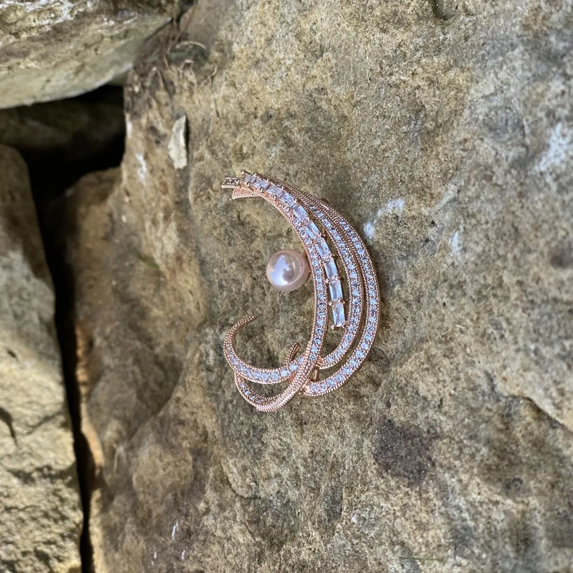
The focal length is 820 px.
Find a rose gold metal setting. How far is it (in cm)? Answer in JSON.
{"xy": [326, 297], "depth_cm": 18.8}
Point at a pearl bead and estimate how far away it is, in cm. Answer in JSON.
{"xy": [287, 270], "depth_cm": 19.1}
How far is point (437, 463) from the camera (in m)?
0.165
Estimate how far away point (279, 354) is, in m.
0.203
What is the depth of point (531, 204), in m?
0.157
